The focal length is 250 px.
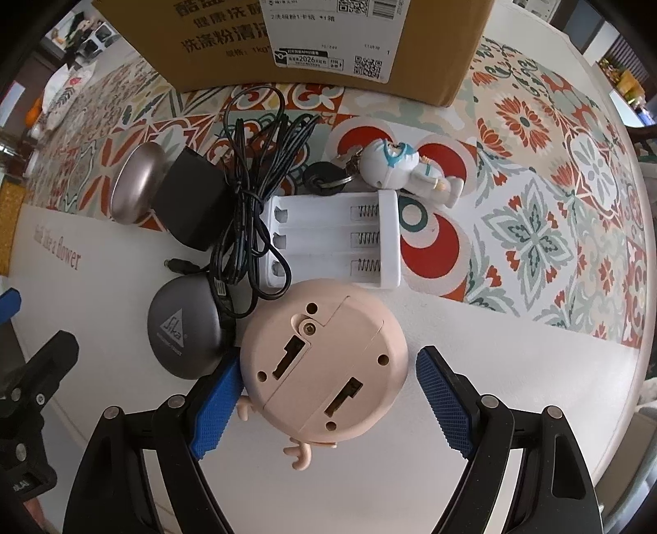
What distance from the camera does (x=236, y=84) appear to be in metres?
0.14

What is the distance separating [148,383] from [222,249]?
0.402 feet

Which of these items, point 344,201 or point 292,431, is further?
point 344,201

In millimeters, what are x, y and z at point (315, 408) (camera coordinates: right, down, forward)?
(-7, 48, 88)

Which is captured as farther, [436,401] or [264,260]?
[264,260]

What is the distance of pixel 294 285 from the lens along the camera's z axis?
99mm

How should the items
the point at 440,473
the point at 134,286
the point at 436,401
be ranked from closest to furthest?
the point at 436,401 → the point at 440,473 → the point at 134,286

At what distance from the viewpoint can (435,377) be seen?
91mm

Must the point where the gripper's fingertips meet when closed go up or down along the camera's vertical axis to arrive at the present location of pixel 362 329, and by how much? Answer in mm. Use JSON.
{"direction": "up", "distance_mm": 20}

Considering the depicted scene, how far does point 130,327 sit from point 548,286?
0.28 meters

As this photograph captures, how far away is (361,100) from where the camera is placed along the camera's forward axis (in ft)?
0.43

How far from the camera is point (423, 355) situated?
105 mm

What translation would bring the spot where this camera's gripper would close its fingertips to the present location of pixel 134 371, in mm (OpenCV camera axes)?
(-147, 29, 7)

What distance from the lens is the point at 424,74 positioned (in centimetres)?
9.8

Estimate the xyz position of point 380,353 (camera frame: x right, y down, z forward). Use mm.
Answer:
(18, 26, 89)

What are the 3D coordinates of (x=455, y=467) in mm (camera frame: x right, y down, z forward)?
(75, 113, 111)

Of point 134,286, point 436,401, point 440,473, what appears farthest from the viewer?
point 134,286

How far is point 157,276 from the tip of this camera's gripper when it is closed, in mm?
123

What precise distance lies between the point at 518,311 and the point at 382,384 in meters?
0.09

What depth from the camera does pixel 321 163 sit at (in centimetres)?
12.0

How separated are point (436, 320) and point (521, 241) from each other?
72 millimetres

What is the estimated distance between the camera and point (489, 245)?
0.12m

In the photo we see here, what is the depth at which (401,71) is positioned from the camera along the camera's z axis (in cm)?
10.2

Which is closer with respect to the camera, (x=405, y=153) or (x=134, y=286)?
(x=405, y=153)

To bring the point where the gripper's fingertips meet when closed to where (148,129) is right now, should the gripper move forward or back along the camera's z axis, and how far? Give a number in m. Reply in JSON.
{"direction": "forward", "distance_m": 0.024}

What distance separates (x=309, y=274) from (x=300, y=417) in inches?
2.60

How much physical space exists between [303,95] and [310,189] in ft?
0.27
